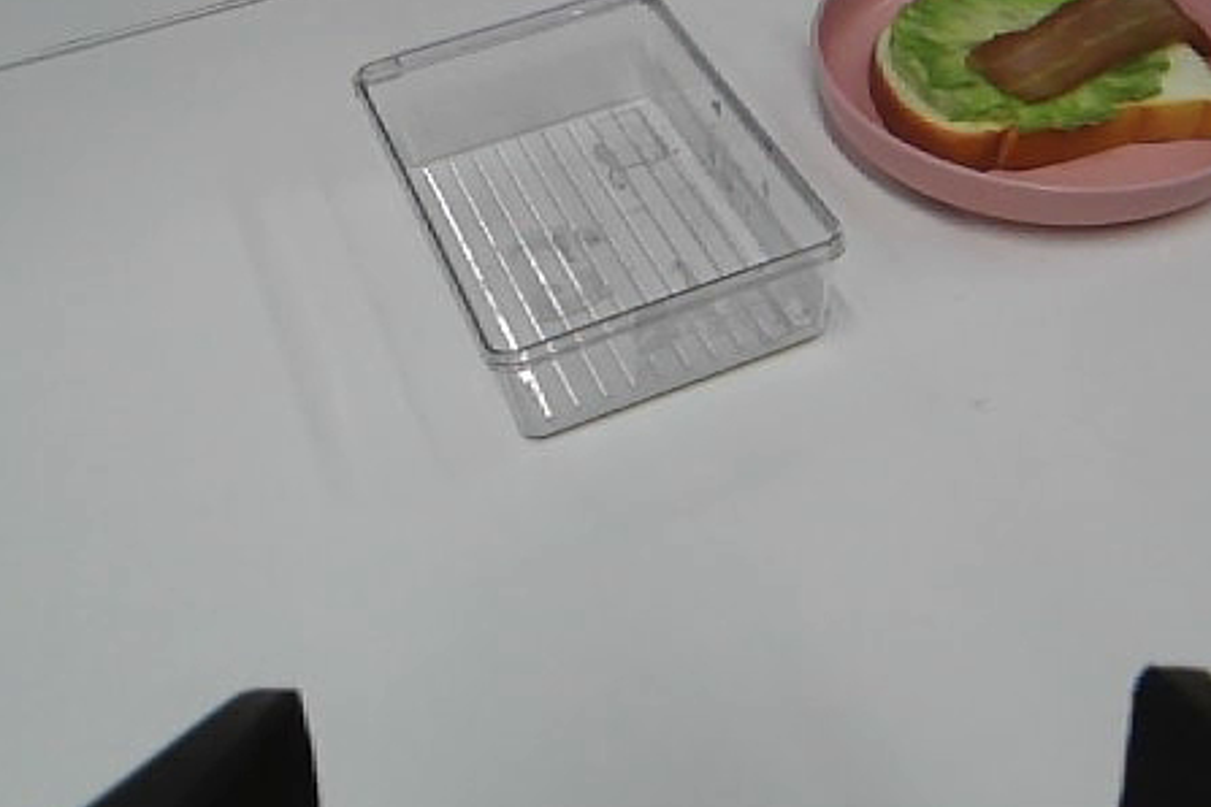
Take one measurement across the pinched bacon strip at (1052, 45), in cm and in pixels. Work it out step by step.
True span ≈ 9.2 cm
Edge pixels: (973, 67), (1182, 12)
Span in pixels = sqrt((1182 - 973)^2 + (67 - 12)^2) = 216 px
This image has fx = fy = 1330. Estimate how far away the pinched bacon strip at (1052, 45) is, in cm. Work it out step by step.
Depth = focal length * true span / span in pixels = 1330 * 9.2 / 216 = 56.6 cm
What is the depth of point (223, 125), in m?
0.609
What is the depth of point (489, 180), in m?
0.575
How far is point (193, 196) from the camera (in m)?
0.576
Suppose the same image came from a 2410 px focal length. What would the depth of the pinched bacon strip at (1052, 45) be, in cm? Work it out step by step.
Depth = focal length * true span / span in pixels = 2410 * 9.2 / 216 = 102.6 cm
